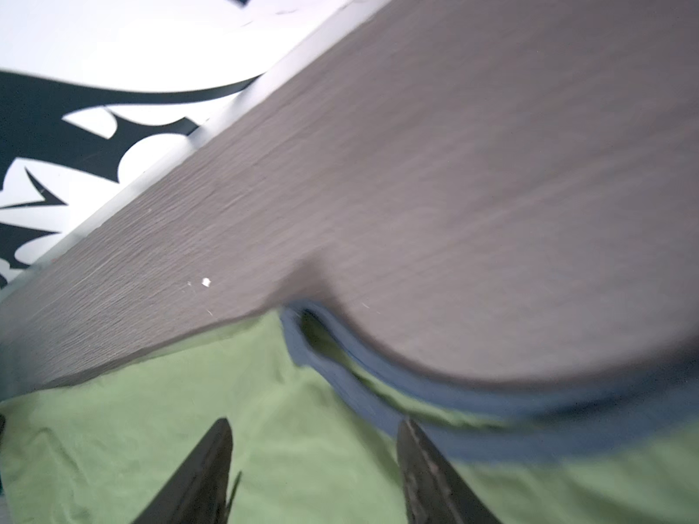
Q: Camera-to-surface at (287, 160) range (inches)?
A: 9.0 inches
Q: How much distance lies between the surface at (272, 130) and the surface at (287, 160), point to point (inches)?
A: 1.2 inches
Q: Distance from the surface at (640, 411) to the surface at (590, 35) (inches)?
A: 7.0 inches
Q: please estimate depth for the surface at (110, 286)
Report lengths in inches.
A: 11.9 inches
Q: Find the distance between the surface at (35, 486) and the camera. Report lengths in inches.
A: 13.4 inches
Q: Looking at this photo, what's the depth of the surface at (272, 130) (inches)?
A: 9.3 inches
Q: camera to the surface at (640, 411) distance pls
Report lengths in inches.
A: 6.0 inches
